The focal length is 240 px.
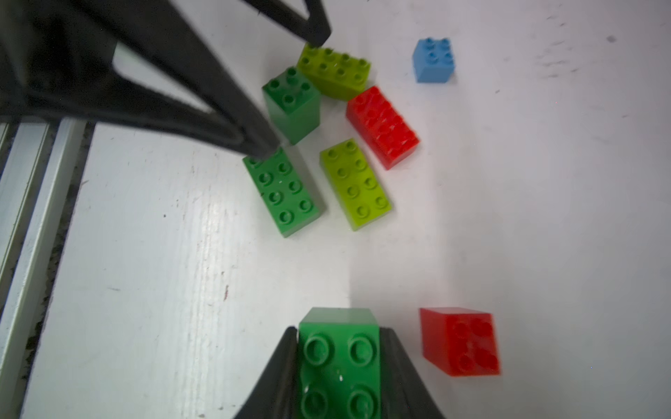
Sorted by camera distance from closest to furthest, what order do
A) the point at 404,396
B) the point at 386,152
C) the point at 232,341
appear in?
the point at 404,396 → the point at 232,341 → the point at 386,152

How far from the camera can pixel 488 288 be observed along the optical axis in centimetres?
18.9

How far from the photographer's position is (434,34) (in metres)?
0.259

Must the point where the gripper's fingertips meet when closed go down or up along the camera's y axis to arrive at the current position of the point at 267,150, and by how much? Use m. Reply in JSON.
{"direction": "up", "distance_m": 0.073}

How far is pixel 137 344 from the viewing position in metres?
0.159

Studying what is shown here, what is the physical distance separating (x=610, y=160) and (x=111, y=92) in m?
0.378

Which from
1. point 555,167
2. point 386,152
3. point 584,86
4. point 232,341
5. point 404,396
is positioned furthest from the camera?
point 584,86

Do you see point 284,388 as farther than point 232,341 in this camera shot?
No

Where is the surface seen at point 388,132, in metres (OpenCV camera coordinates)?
(0.041, -0.058, 0.193)

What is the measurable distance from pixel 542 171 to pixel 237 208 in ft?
0.916

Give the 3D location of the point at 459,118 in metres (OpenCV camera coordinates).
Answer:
(0.119, -0.083, 0.232)

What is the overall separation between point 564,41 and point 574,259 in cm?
24.1

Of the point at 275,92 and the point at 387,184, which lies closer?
the point at 275,92

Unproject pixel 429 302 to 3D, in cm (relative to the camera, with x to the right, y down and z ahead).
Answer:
(7.1, 6.8, 18.3)

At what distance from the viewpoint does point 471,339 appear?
0.143 m

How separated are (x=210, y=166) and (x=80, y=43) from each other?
14.1 centimetres

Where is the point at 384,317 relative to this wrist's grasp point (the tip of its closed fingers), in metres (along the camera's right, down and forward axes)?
(0.034, 0.026, 0.082)

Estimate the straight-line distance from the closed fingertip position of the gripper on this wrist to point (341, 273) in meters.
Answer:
0.088

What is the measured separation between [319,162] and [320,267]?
80 mm

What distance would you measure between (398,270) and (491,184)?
11.6cm

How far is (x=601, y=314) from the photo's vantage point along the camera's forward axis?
19.2 cm

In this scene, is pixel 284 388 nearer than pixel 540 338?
Yes

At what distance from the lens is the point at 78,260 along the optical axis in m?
0.170

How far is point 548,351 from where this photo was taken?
0.592 ft

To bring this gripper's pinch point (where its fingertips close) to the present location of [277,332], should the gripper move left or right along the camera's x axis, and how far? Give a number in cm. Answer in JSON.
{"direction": "left", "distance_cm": 4.4}

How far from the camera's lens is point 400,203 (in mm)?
203

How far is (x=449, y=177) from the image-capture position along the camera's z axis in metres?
0.213
